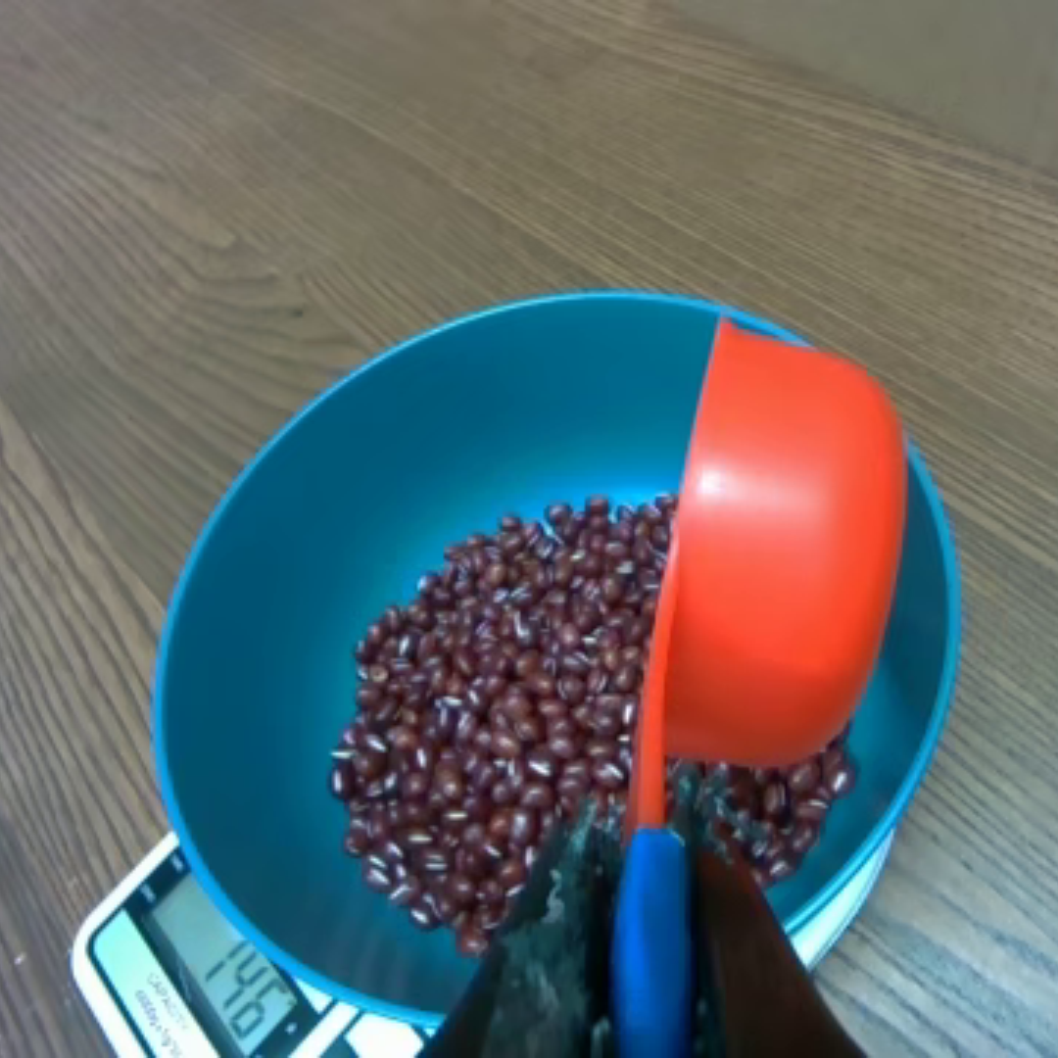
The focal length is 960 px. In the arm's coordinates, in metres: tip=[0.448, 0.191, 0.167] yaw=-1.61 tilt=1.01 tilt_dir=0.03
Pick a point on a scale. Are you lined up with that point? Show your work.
Scale: pixel (186, 988)
Where the gripper would land, going straight down: (736, 1039)
Error right in the picture ≈ -0.142 m
Error up in the picture ≈ 0.009 m
Picture right, in the arm's axes = (cos(yaw), sin(yaw)) = (cos(-1.61), sin(-1.61)) = (-0.039, -0.999)
Picture up, in the arm's axes = (-sin(yaw), cos(yaw)) = (0.999, -0.039)
Move = error right × picture right + error up × picture up = -0.142 × (-0.039, -0.999) + 0.009 × (0.999, -0.039) = (0.015, 0.142) m
Goal = tip + move = (0.448, 0.191) + (0.015, 0.142) = (0.463, 0.333) m
Length of the move = √(0.015² + 0.142²) = 0.143 m
Lined up (within 0.02 m)? 0.143 ≥ 0.02, so no
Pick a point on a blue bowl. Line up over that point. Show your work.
Blue bowl: pixel (518, 412)
Where the gripper would land, going straight down: (736, 1039)
Error right in the picture ≈ -0.054 m
Error up in the picture ≈ 0.147 m
Picture right, in the arm's axes = (cos(yaw), sin(yaw)) = (cos(-1.61), sin(-1.61)) = (-0.039, -0.999)
Picture up, in the arm's axes = (-sin(yaw), cos(yaw)) = (0.999, -0.039)
Move = error right × picture right + error up × picture up = -0.054 × (-0.039, -0.999) + 0.147 × (0.999, -0.039) = (0.149, 0.048) m
Goal = tip + move = (0.448, 0.191) + (0.149, 0.048) = (0.597, 0.239) m
Length of the move = √(0.149² + 0.048²) = 0.157 m
Lined up before the move (within 0.02 m)? 0.157 ≥ 0.02, so no
